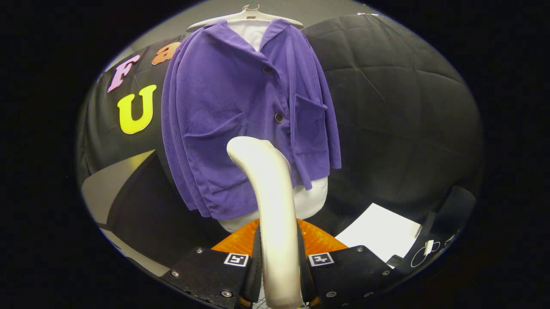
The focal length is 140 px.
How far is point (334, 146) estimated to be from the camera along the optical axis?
1.234 ft

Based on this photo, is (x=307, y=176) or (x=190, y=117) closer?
(x=190, y=117)

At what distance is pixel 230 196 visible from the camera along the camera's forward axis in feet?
0.957

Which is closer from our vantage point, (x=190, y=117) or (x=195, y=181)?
(x=190, y=117)

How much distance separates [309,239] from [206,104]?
29.0cm

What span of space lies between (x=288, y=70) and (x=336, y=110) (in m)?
0.568

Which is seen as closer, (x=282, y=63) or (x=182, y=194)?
(x=282, y=63)

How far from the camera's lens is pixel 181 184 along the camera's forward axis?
0.284m

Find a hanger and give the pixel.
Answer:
[247, 15]

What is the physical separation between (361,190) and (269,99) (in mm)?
775

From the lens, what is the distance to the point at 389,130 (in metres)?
0.479

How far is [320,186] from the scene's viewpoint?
1.244ft

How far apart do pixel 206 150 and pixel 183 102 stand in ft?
0.409

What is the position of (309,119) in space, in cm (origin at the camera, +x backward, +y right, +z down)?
(-30.0, 7.0, -10.5)

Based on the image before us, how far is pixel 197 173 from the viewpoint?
25.8 centimetres

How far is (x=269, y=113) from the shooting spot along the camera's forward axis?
0.888 ft

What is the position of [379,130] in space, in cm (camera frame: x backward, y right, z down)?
(-52.6, 47.8, -16.2)

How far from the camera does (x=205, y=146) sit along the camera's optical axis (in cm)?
24.6
